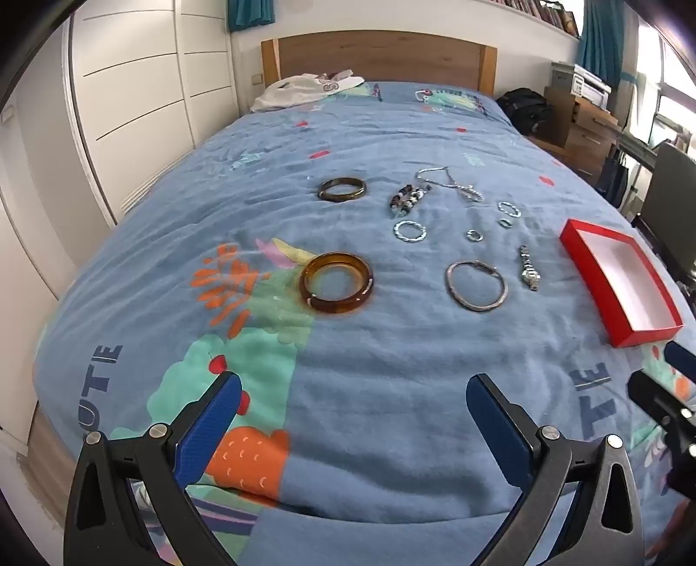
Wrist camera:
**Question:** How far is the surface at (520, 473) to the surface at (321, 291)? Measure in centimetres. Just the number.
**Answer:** 24.1

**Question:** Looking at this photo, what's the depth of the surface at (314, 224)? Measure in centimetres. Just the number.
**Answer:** 33.9

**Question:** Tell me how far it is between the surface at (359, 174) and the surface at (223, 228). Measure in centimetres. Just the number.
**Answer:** 24.4

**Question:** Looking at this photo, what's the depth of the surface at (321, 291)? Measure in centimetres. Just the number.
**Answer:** 27.4

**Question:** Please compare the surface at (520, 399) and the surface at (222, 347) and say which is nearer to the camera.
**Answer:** surface at (520, 399)

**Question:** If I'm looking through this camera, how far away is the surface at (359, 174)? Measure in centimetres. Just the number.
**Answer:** 43.2

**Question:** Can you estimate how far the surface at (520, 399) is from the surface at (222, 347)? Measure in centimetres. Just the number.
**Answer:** 27.9

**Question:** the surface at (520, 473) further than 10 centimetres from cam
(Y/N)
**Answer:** N

